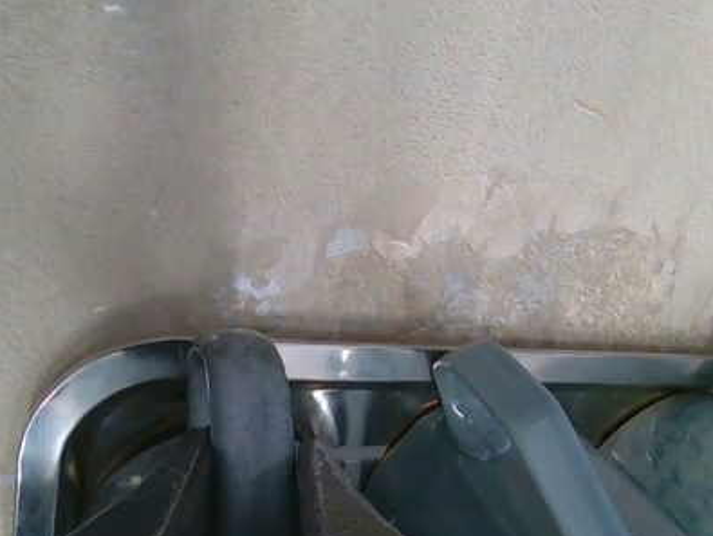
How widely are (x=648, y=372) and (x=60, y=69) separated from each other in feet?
0.674

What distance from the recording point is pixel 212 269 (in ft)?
0.582

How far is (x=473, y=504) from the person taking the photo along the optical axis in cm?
19.3

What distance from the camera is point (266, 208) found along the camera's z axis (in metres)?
0.178

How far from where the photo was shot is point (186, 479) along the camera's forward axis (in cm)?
11.0

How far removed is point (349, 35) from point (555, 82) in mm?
62

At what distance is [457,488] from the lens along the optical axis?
0.653ft

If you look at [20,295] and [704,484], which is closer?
[20,295]

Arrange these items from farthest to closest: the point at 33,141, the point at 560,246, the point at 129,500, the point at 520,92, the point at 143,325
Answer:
the point at 560,246
the point at 520,92
the point at 143,325
the point at 33,141
the point at 129,500

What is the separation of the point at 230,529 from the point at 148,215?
79mm

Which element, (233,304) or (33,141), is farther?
(233,304)

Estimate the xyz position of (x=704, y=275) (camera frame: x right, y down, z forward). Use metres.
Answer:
(0.120, 0.003, 0.254)

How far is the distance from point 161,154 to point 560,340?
0.471 feet

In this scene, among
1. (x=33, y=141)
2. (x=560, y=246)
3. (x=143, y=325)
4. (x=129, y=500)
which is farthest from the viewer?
(x=560, y=246)

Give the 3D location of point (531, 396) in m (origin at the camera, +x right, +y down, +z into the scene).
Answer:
(0.042, 0.031, 0.171)

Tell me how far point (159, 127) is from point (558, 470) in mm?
121

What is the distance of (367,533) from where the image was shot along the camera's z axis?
9.0 cm

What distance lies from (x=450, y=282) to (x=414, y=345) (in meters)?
0.022

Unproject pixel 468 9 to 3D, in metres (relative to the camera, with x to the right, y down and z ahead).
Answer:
(0.027, -0.063, 0.181)

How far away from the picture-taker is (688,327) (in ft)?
0.855

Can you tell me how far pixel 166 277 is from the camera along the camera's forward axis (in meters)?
0.173

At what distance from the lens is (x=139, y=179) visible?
0.162 meters

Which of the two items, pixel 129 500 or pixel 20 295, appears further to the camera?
pixel 20 295
